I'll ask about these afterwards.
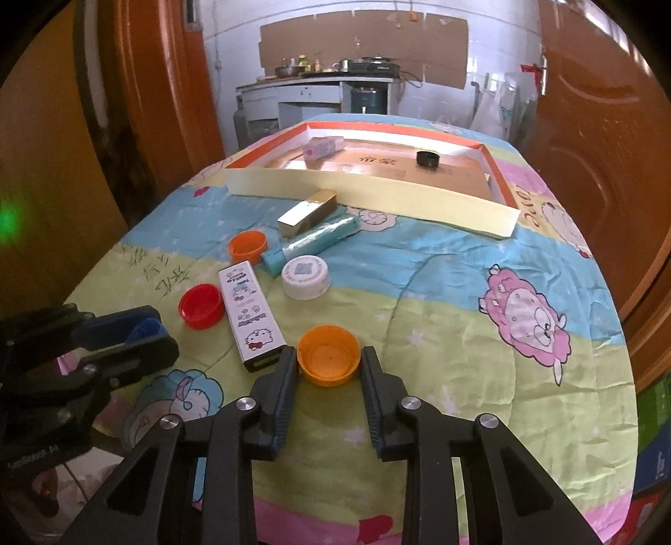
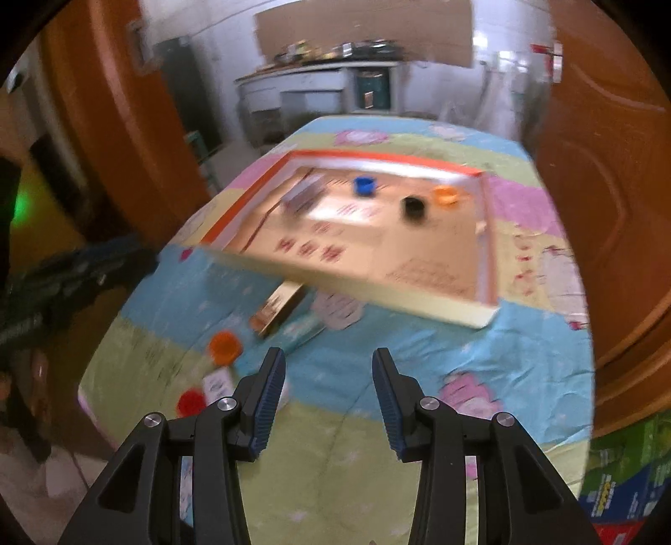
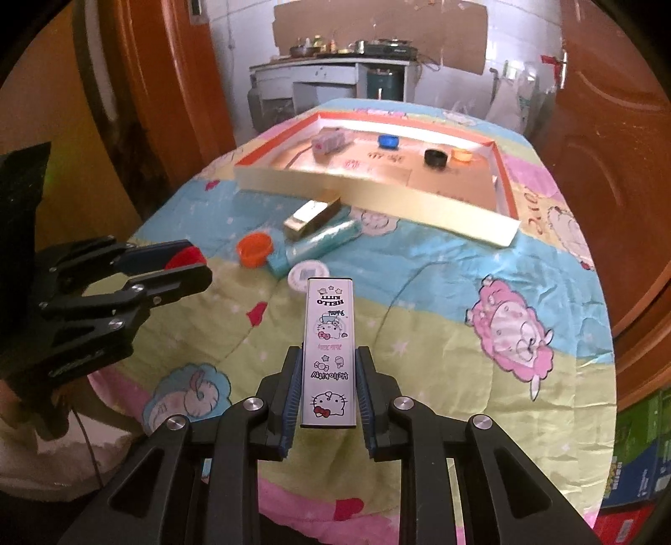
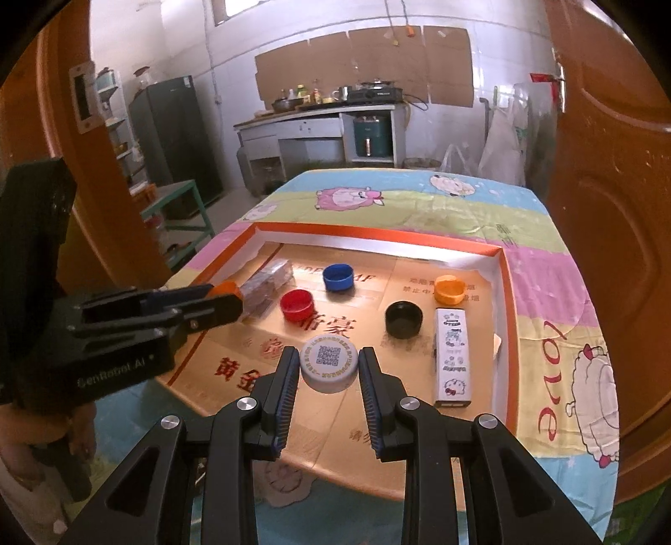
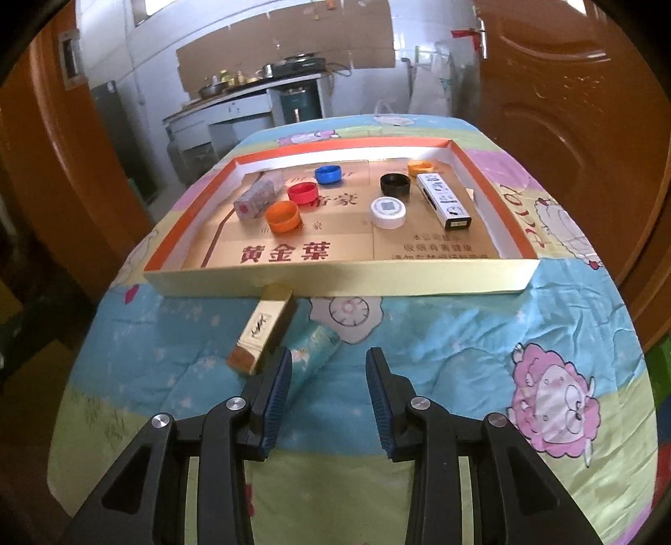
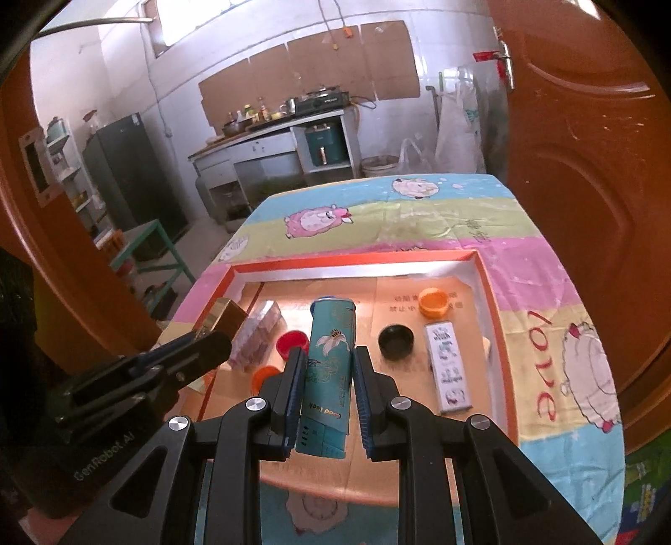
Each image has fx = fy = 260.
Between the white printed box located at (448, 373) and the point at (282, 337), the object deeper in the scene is the point at (282, 337).
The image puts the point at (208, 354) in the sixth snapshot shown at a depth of 13 cm.
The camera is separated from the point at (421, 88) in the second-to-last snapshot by 107 cm.
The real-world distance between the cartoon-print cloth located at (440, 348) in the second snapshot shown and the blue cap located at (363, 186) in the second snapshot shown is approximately 22 cm.
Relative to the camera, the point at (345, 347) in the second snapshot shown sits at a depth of 20 cm.
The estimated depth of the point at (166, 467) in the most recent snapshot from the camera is 5 cm.
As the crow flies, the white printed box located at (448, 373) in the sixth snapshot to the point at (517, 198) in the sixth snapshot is 89 cm.
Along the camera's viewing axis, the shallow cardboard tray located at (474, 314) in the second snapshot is 18 cm out.
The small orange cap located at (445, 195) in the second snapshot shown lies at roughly 28 cm from the camera.
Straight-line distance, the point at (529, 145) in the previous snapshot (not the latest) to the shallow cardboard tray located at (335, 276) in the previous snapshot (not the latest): 78 cm.
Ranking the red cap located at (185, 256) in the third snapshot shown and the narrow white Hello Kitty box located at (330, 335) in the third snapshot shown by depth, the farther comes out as the red cap.
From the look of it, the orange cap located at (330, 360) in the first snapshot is 12 cm from the camera.
